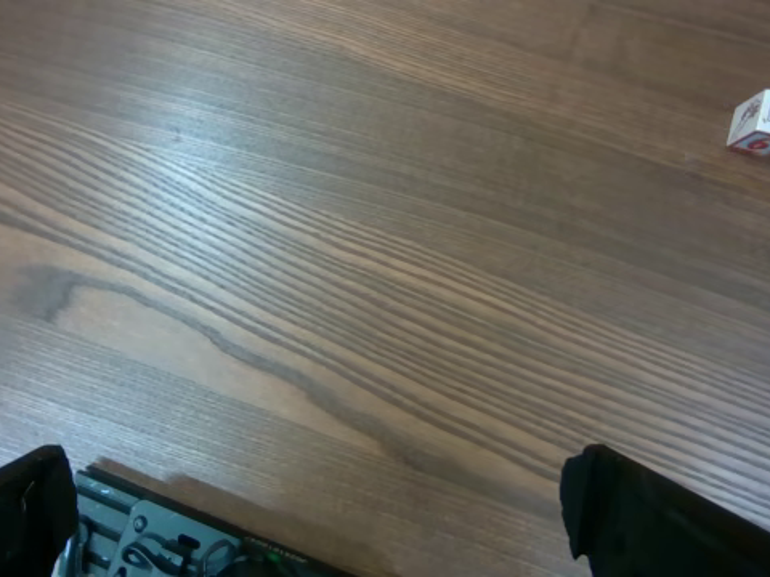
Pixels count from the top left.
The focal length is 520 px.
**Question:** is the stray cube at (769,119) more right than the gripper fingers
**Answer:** Yes

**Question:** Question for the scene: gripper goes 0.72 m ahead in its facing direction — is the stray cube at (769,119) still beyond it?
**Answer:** No

